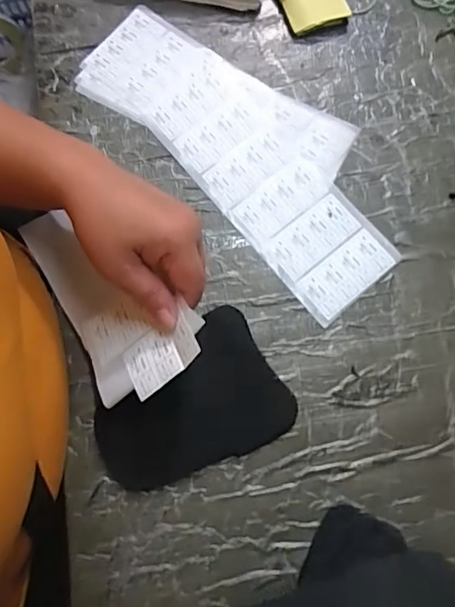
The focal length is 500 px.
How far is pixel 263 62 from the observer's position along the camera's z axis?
47.3cm

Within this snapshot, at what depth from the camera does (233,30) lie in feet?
1.562

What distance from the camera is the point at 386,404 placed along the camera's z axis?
0.415 metres

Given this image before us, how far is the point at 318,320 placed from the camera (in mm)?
427

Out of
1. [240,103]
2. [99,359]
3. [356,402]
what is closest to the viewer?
[99,359]

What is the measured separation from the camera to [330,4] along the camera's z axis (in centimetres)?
46.7

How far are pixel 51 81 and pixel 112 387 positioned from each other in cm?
29.7

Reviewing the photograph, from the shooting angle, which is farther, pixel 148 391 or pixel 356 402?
pixel 356 402

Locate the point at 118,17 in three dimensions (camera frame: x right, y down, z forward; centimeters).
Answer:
(-10.9, -28.5, 47.1)

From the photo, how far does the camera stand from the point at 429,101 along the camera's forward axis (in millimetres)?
469

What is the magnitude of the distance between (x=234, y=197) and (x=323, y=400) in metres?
0.186

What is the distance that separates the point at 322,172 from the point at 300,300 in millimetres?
120

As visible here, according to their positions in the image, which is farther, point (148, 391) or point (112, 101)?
point (112, 101)

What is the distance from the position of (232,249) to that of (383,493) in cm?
22.1

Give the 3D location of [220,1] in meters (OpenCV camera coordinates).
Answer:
(-0.007, -0.304, 0.475)

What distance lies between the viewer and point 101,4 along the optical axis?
1.552 feet

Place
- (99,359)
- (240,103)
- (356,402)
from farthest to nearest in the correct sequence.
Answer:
(240,103) → (356,402) → (99,359)

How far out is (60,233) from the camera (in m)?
0.422

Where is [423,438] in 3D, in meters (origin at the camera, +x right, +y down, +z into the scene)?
(0.152, 0.103, 0.411)

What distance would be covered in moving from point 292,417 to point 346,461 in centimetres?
5.2

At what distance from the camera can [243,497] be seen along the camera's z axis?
396 millimetres

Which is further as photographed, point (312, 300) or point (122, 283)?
point (312, 300)

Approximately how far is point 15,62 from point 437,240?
0.875 meters
